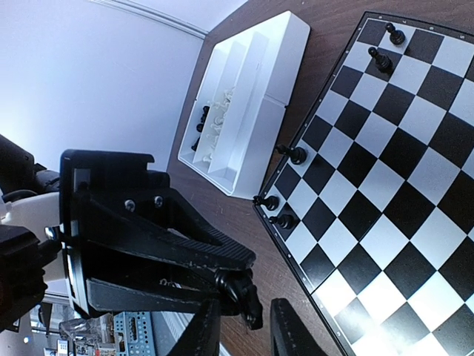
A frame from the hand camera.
how far r the fingers from the board near <378, 248>
I need it in inches. Just the number.
Answer:
5.2
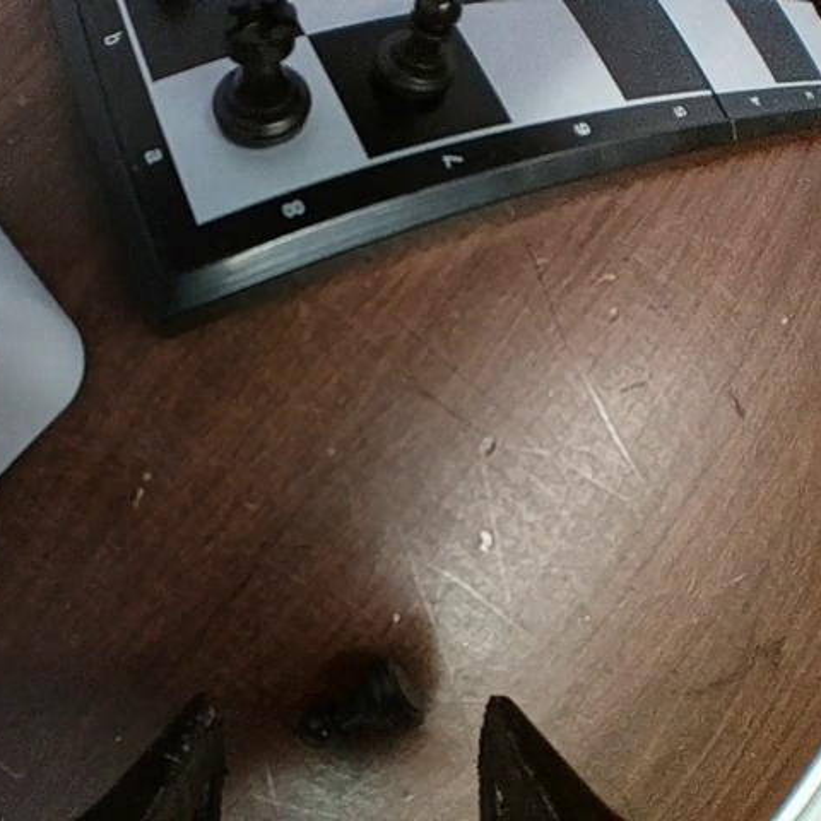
how far r the fingers from the black-and-grey chessboard near <573, 89>
I need it in inches. Just the number.
Answer:
5.3
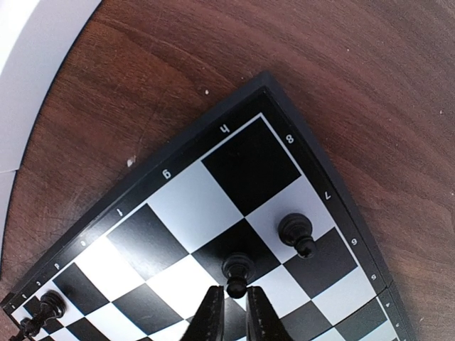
how far r the fingers from the small black plastic chessman near <294, 227>
I need it in inches. Just the number.
Answer:
1.6
